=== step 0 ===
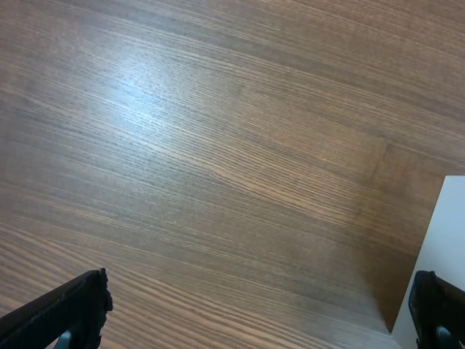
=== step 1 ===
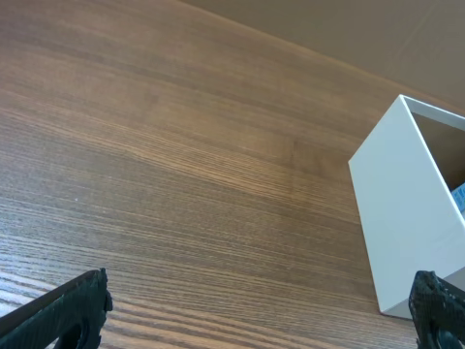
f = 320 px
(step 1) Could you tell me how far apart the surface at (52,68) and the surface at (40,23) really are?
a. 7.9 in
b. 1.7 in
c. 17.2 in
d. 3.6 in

d. 3.6 in

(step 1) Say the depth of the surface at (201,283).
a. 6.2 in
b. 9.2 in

b. 9.2 in

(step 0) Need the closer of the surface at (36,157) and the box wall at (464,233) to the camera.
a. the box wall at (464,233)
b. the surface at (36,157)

a. the box wall at (464,233)

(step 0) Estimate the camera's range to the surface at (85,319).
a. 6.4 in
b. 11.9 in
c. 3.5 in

c. 3.5 in

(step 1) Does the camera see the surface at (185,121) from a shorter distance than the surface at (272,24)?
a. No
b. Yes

b. Yes

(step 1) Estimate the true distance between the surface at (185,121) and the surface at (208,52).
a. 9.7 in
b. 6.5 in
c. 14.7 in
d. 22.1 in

b. 6.5 in

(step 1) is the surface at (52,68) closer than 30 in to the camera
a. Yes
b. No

a. Yes

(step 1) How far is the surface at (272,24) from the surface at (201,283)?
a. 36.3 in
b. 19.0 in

b. 19.0 in

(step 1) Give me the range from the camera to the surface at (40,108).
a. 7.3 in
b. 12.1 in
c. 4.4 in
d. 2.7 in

b. 12.1 in

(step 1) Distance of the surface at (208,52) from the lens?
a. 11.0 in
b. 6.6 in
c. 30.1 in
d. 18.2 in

d. 18.2 in

